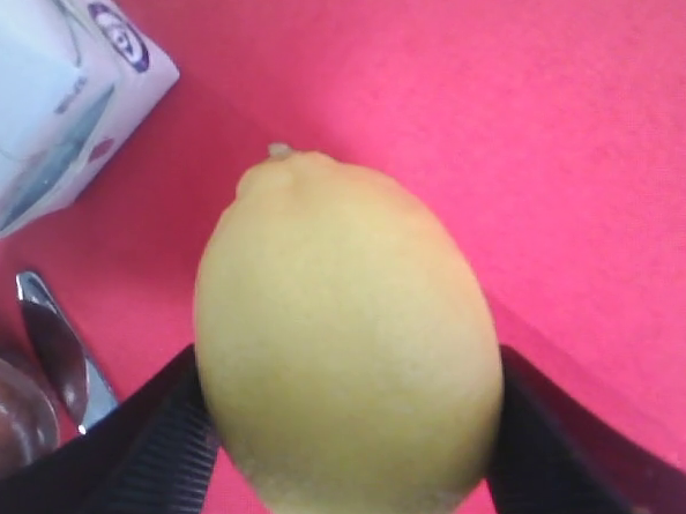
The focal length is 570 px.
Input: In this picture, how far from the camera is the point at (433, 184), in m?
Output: 0.126 m.
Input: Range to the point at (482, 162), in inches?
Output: 4.8 in.
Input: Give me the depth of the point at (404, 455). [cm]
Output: 8.9 cm.
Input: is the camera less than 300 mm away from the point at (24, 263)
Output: Yes.
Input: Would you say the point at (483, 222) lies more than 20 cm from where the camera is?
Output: No.
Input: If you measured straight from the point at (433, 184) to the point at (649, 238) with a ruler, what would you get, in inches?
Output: 1.9 in.
